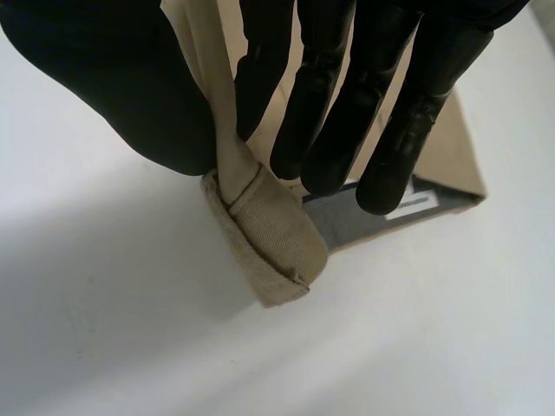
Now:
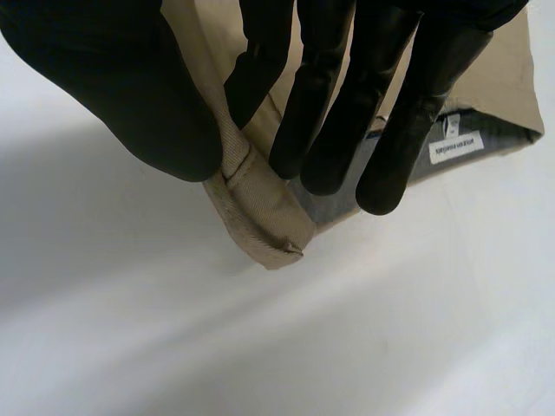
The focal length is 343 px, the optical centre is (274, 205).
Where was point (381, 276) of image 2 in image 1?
[351, 374]
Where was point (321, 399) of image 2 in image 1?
out of view
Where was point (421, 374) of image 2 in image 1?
out of view
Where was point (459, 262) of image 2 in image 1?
[432, 348]
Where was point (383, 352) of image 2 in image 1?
out of view
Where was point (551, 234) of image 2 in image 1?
[522, 307]
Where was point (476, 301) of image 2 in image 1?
[455, 390]
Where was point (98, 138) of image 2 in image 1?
[43, 250]
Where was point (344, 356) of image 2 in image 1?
out of view
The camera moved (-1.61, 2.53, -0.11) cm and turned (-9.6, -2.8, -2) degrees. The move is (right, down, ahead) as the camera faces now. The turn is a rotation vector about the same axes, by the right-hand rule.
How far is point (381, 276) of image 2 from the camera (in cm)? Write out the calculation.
Same point in image 1: (351, 374)
Lens distortion: small
Without the rotation = (351, 374) rotated by (9.6, 2.8, 2) degrees = (359, 312)
Shift in y = 312 − 276 = 36 px
Pixels from centre = 312 − 205 = 107 px
Depth = (focal length × move down − pixels from centre × move ahead) ÷ shift = (343 × 2.53 − 107 × (-0.11)) ÷ 36 = (867.79 − (-11.77)) ÷ 36 = 879.56 ÷ 36 = 24.4 cm
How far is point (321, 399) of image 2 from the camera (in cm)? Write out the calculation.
Same point in image 1: out of view, so can't triangulate
Depth by eye ≈ 21.7 cm
